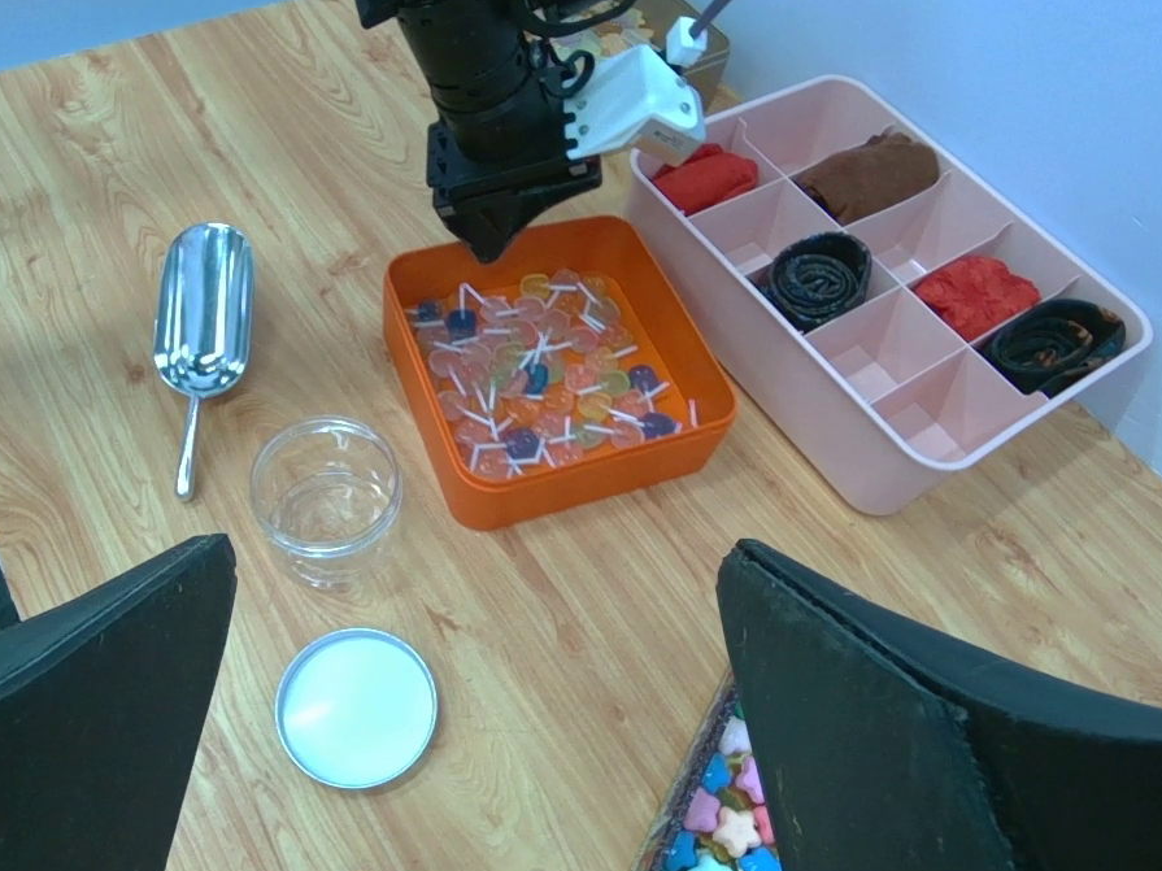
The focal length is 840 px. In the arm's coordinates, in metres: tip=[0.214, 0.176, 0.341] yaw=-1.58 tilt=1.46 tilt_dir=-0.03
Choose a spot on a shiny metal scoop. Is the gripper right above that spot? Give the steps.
Shiny metal scoop: at (205, 306)
Going straight down, the gripper lands at: (392, 846)
Error right in the image ≈ -0.134 m
Error up in the image ≈ 0.297 m
Image right, in the arm's axes = (cos(yaw), sin(yaw)) = (cos(-1.58), sin(-1.58)) = (-0.009, -1.000)
Image up, in the arm's axes = (-sin(yaw), cos(yaw)) = (1.000, -0.009)
Move = error right · image right + error up · image up = -0.134 · (-0.009, -1.000) + 0.297 · (1.000, -0.009) = (0.298, 0.131) m
New position = tip + move = (0.214, 0.176) + (0.298, 0.131) = (0.512, 0.307) m
Distance to move = √(0.298² + 0.131²) = 0.326 m
Lined up (within 0.02 m)? 0.326 ≥ 0.02, so no
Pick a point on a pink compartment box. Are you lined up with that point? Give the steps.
Pink compartment box: at (880, 423)
Going straight down, the gripper lands at: (392, 846)
Error right in the image ≈ 0.270 m
Error up in the image ≈ 0.217 m
Image right, in the arm's axes = (cos(yaw), sin(yaw)) = (cos(-1.58), sin(-1.58)) = (-0.009, -1.000)
Image up, in the arm's axes = (-sin(yaw), cos(yaw)) = (1.000, -0.009)
Move = error right · image right + error up · image up = 0.270 · (-0.009, -1.000) + 0.217 · (1.000, -0.009) = (0.215, -0.272) m
New position = tip + move = (0.214, 0.176) + (0.215, -0.272) = (0.429, -0.096) m
Distance to move = √(0.215² + (-0.272)²) = 0.347 m
Lined up (within 0.02 m)? 0.347 ≥ 0.02, so no
